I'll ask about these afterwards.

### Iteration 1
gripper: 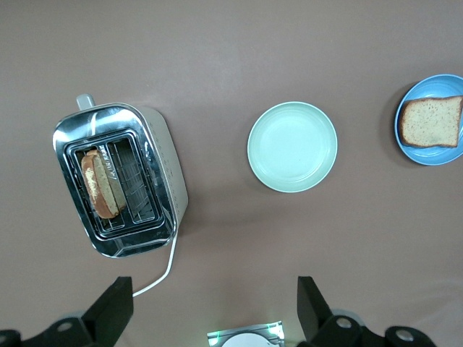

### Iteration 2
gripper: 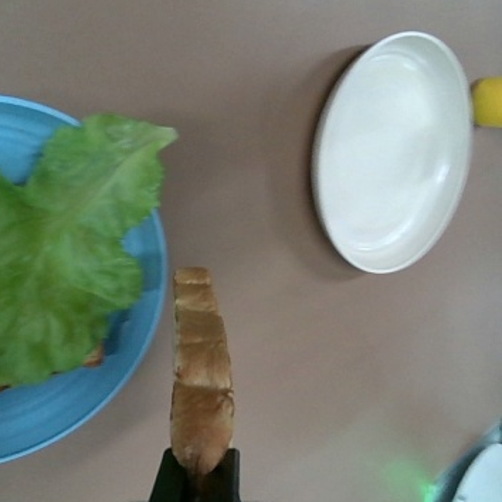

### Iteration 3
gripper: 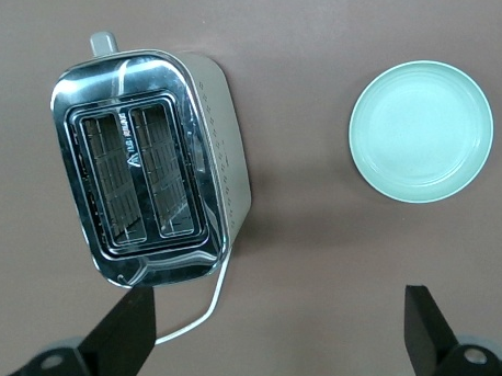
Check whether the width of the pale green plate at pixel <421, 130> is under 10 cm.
No
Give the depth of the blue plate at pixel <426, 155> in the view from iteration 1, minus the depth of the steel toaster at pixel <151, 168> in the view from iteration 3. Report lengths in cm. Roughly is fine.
20
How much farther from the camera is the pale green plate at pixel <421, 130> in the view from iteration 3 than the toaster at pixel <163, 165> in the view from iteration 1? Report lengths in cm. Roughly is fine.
14
